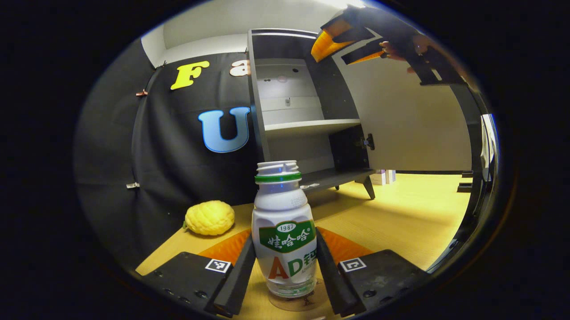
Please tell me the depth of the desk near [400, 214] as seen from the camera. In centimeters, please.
about 30.6 centimeters
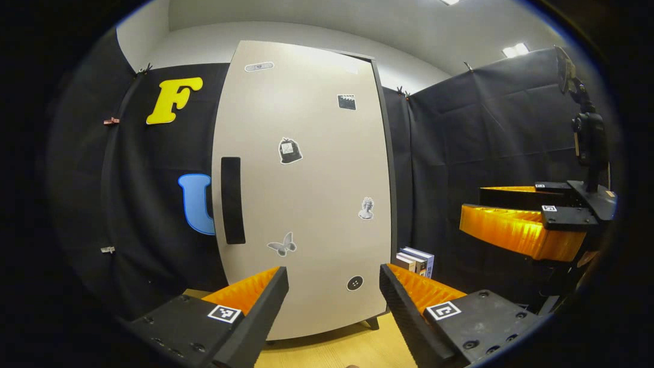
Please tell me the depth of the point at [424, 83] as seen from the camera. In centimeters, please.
about 150.7 centimeters
